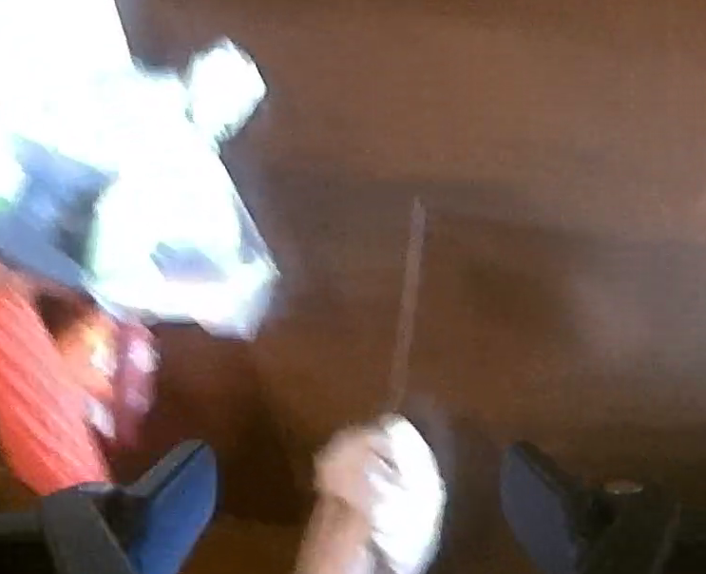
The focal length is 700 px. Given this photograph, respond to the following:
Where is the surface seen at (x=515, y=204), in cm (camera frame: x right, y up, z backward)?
(6.0, 3.0, -25.7)

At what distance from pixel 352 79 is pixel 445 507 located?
0.172 meters

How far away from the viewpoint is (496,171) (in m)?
0.258

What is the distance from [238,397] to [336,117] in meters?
0.119

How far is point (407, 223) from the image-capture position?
0.874 ft

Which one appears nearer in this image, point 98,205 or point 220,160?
point 98,205

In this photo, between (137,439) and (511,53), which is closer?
(511,53)

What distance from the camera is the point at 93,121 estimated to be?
25.7 centimetres

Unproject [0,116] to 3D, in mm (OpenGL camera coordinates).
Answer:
(-136, 66, -244)

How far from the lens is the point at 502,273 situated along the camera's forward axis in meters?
0.259

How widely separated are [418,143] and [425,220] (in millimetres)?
29

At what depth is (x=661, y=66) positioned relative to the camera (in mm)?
241

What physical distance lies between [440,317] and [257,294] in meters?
0.069

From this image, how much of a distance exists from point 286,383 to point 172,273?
0.222 feet

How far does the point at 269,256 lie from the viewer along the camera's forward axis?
27.8 centimetres

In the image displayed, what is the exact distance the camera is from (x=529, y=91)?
0.253 m

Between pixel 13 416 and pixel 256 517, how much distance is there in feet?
0.362

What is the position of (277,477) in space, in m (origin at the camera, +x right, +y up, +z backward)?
(-0.031, -0.078, -0.283)

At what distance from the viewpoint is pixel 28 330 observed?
228 millimetres

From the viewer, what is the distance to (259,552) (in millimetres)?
287
